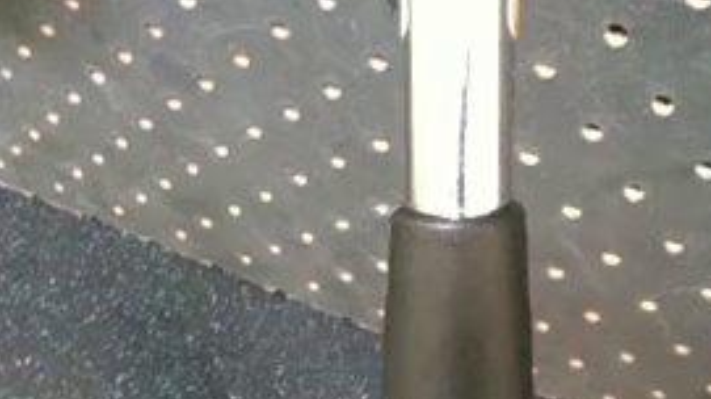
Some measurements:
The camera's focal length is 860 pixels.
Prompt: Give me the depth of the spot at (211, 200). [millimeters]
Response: Around 291mm.

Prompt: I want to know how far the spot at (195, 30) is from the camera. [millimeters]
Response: Around 236mm.

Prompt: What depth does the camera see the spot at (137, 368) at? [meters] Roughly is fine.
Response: Around 0.30m.

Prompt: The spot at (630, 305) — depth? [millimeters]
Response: Around 227mm.

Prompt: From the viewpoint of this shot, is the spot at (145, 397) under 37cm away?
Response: Yes.

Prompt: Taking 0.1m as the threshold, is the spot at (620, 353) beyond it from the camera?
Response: Yes.

